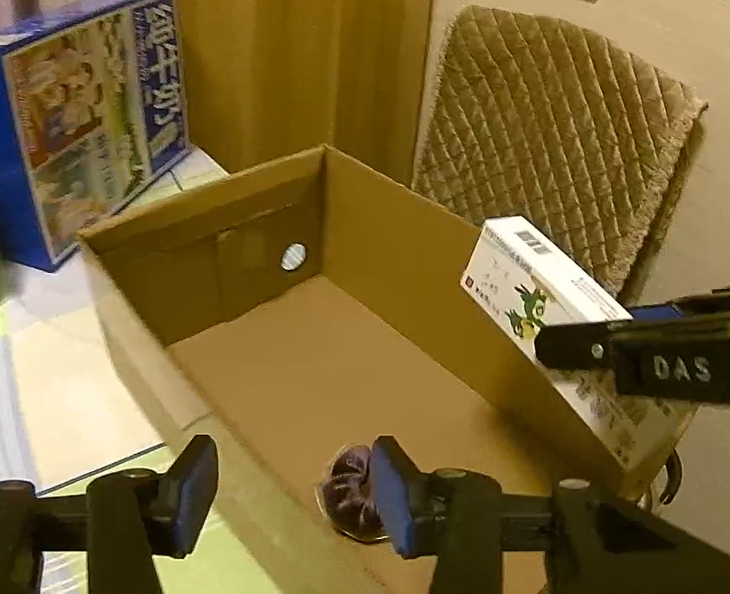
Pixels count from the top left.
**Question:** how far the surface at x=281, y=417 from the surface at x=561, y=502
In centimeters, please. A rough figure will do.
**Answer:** 33 cm

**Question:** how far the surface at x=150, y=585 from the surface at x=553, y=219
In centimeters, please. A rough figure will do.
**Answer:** 80 cm

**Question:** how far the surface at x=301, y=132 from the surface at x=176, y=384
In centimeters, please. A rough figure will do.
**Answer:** 68 cm

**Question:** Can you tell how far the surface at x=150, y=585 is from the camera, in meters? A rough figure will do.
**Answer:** 0.06 m

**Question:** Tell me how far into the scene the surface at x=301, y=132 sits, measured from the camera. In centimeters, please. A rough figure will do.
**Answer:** 87 cm

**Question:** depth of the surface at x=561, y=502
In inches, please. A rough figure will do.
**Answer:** 4 in

